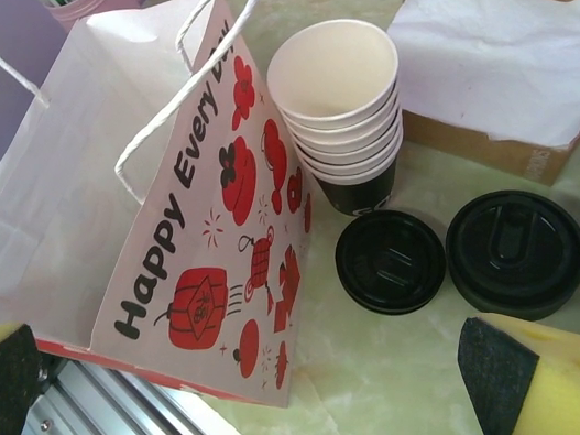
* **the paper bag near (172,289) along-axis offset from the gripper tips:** 3.6 inches
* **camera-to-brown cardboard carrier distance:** 14.5 inches
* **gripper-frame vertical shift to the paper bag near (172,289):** 2.5 inches down
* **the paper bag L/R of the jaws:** left
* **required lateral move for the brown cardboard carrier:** right
